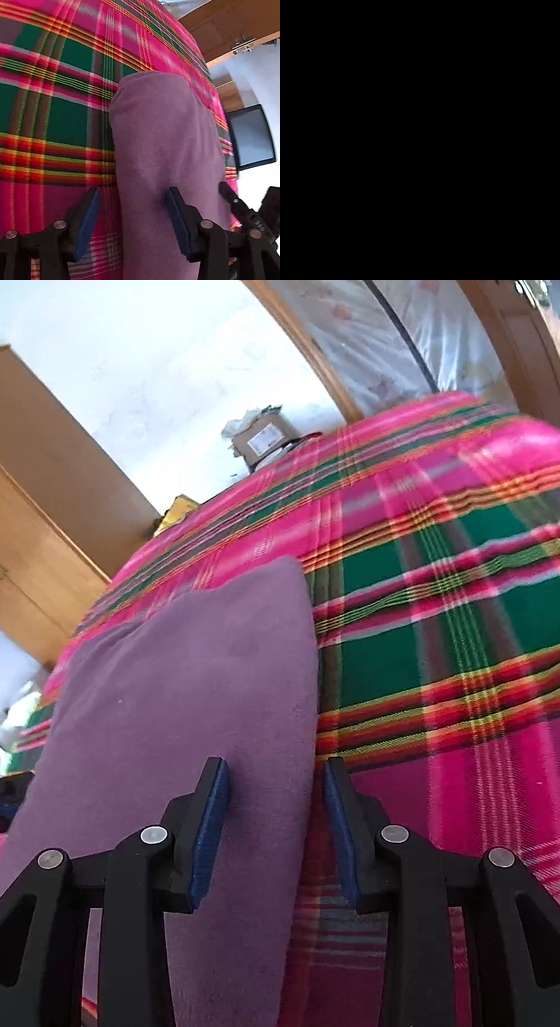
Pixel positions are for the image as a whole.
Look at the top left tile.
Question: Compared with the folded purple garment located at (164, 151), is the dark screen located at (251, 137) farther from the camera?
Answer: yes

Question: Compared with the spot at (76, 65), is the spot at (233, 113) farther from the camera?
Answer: yes

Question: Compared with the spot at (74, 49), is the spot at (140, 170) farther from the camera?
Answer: no

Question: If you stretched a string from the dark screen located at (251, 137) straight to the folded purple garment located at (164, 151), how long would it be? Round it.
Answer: approximately 118 cm

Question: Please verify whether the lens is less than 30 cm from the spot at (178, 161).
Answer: yes

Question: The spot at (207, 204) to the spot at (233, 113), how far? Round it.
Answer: approximately 117 cm

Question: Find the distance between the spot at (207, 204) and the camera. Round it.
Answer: approximately 15 cm

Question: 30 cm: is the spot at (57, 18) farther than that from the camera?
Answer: no

